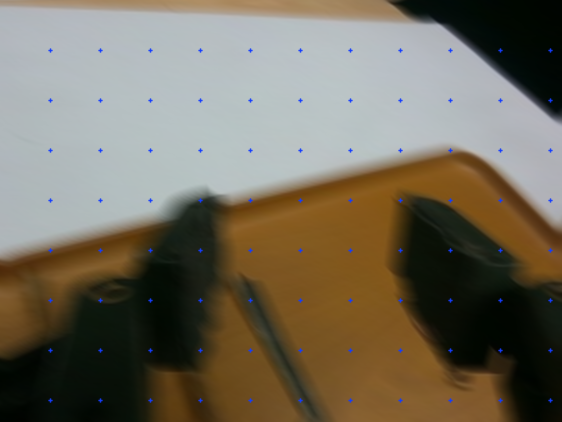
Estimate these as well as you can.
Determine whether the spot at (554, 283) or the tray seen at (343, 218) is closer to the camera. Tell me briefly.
That would be the spot at (554, 283).
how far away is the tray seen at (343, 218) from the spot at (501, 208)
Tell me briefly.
Best guess: 155 mm.
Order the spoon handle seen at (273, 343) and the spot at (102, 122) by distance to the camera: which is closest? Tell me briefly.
The spoon handle seen at (273, 343) sits closer.
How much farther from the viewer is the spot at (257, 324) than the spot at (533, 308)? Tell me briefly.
About 120 mm further away.
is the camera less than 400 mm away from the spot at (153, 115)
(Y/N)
Y
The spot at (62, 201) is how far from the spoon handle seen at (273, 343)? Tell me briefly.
The distance is about 131 mm.
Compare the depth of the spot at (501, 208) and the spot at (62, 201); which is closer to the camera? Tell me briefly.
Pretty sure it's the spot at (62, 201).
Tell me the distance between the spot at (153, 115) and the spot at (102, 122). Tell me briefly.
They're about 33 mm apart.
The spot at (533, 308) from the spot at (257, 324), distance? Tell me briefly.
Around 138 mm.
